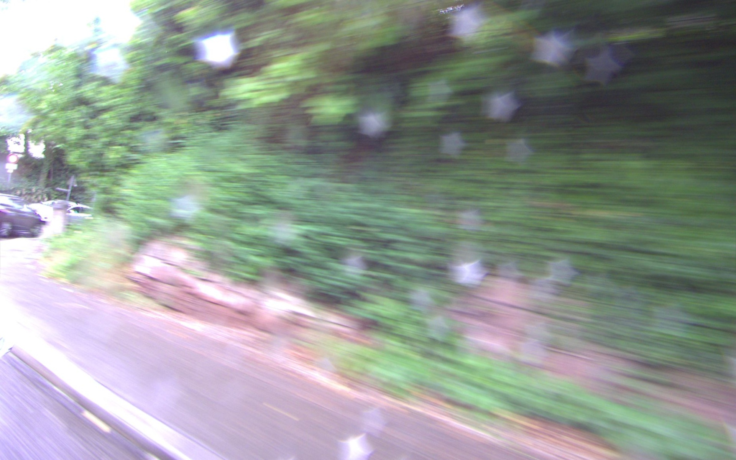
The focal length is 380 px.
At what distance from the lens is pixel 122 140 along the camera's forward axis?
21.5ft

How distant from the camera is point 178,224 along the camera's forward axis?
210 inches

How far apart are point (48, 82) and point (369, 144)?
27.1 feet

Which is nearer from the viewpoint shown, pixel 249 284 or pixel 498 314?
pixel 498 314

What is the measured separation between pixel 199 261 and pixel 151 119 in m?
3.54

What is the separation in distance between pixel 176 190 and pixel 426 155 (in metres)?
3.47

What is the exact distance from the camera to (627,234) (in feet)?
9.74

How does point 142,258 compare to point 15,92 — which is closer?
point 142,258

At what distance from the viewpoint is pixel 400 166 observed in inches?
172

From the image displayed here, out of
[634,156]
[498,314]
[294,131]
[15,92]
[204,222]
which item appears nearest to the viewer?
[634,156]

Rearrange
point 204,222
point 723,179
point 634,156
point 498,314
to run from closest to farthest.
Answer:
point 723,179 < point 634,156 < point 498,314 < point 204,222

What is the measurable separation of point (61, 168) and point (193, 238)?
2834 cm

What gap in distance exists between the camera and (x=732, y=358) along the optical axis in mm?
2646

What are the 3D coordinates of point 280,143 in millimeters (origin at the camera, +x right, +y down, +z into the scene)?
(-1273, -1335, 5409)

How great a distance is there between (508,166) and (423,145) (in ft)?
3.15

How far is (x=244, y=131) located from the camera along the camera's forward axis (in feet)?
19.5

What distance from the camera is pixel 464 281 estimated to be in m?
3.81

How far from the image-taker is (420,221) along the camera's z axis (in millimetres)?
3286

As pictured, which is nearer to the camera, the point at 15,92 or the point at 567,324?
the point at 567,324

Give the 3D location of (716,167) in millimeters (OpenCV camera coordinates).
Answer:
(2454, -496, 2678)

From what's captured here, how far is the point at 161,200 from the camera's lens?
5.51 metres

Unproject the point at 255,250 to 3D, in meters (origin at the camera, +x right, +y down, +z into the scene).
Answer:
(-1.34, 0.12, 4.43)

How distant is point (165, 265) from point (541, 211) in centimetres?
485
